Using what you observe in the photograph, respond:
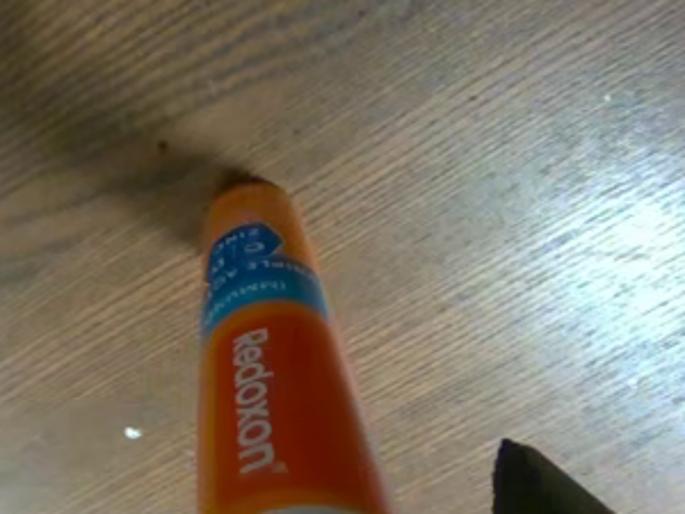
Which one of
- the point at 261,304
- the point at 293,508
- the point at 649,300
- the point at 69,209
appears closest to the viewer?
the point at 293,508

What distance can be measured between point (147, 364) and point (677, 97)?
159mm

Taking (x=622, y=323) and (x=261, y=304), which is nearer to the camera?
(x=261, y=304)

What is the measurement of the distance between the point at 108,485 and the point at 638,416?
164 mm

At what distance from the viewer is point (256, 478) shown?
0.291ft

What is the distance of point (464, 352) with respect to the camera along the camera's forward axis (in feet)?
0.75

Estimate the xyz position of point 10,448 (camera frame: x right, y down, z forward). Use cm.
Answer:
(-10.2, 6.0, 21.7)

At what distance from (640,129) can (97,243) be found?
0.15 m

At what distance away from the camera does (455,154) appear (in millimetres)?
202

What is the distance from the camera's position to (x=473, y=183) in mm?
206

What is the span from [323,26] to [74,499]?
16.3cm

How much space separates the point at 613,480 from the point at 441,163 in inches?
4.87

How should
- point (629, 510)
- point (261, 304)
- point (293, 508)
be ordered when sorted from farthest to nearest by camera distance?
point (629, 510)
point (261, 304)
point (293, 508)

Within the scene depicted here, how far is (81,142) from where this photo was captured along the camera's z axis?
183 mm

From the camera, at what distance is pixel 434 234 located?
210 millimetres

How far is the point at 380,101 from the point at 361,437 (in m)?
0.11

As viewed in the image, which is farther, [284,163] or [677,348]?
[677,348]

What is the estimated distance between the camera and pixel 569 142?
0.675ft

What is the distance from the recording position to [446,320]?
8.74 inches

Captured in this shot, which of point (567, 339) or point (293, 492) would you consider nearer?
point (293, 492)

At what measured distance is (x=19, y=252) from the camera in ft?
0.63

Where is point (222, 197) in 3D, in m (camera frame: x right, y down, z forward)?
(-0.032, -0.016, 0.192)

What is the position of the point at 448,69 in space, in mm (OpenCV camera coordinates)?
(26, -47, 192)
